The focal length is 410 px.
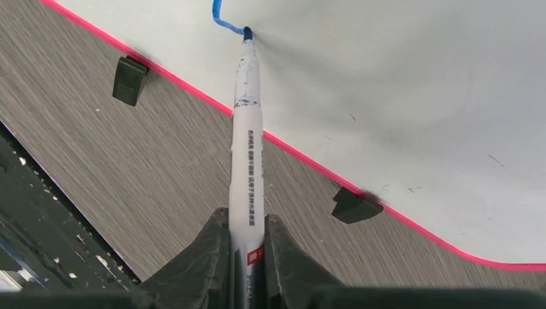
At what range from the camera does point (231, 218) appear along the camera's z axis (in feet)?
0.382

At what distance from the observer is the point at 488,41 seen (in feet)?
0.368

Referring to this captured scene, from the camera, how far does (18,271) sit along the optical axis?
11.44 inches

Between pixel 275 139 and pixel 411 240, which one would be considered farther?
pixel 411 240

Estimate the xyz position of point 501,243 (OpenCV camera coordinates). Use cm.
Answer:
(11.5, 4.5, 20.8)

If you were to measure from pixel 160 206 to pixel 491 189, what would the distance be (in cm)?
19.5

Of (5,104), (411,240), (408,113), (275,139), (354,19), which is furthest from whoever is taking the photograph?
(411,240)

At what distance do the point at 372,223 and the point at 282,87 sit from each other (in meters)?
0.145

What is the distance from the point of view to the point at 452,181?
0.587 ft

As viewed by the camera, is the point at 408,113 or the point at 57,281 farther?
the point at 57,281

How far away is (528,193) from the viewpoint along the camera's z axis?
16.3 centimetres

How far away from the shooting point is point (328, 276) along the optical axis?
87 millimetres

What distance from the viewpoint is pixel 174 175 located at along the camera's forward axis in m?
0.263

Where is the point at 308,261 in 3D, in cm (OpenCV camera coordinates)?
(0.8, 2.5, 9.6)

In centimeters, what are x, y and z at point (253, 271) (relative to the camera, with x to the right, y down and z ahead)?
(-0.5, 3.1, 10.6)

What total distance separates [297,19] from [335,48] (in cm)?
1.6

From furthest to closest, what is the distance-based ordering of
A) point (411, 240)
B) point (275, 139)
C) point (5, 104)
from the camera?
point (411, 240), point (5, 104), point (275, 139)

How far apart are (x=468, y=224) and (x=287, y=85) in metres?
0.117

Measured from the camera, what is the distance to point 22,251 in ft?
0.937

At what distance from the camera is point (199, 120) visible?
0.247m

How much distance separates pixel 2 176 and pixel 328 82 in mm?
227

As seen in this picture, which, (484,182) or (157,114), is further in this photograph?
(157,114)

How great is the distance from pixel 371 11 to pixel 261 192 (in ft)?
0.201
